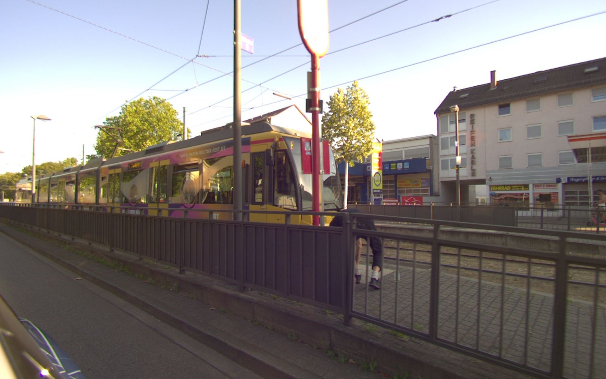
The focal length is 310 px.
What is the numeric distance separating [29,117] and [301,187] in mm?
12241

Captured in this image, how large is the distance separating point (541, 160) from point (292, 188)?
32763 mm

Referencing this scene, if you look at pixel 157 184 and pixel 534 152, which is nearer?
pixel 157 184

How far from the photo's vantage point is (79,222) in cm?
785

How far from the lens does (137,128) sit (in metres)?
47.1

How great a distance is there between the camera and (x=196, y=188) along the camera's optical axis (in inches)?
363

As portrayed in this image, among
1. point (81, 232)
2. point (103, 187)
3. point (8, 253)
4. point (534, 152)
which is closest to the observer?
point (81, 232)

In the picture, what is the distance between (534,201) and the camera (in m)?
31.2

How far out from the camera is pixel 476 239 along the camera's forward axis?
9686mm

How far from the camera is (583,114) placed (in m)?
28.6

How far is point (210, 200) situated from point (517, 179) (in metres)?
33.2

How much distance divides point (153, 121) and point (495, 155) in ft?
144

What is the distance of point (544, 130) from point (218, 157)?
34392mm

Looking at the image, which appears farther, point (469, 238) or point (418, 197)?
point (418, 197)

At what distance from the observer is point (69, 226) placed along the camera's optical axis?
8.38 metres

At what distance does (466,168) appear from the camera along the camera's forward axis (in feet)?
116

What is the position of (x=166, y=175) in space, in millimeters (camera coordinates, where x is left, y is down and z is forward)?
(4446, -417, 10583)

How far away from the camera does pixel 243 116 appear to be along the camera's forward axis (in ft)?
13.5

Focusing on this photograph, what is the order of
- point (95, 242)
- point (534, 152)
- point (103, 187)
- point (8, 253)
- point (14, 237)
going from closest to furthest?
point (95, 242), point (8, 253), point (14, 237), point (103, 187), point (534, 152)

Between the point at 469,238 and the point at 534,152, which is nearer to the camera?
the point at 469,238

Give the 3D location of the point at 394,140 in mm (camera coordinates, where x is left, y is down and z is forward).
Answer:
(-12179, -5869, 39887)

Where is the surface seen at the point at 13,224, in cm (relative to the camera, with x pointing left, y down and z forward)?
(1327, 164, 1467)

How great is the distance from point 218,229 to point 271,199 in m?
1.85
